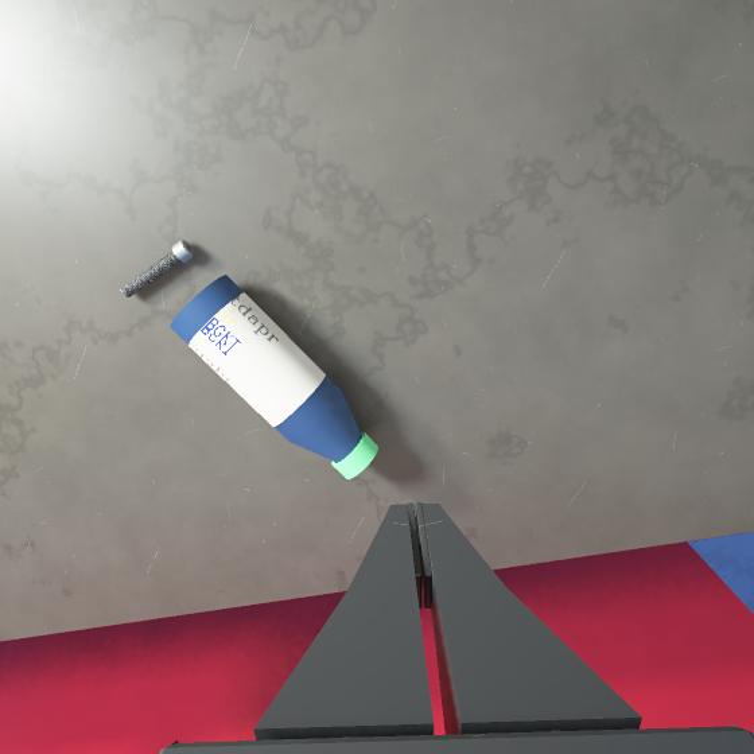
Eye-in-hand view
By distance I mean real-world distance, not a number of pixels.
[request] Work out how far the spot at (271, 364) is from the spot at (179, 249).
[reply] 9 cm
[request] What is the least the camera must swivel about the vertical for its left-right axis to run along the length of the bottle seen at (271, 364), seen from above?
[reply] 47°
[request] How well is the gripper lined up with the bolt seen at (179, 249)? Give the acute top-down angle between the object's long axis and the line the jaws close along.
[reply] 31°
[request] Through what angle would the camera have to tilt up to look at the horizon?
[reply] 74°
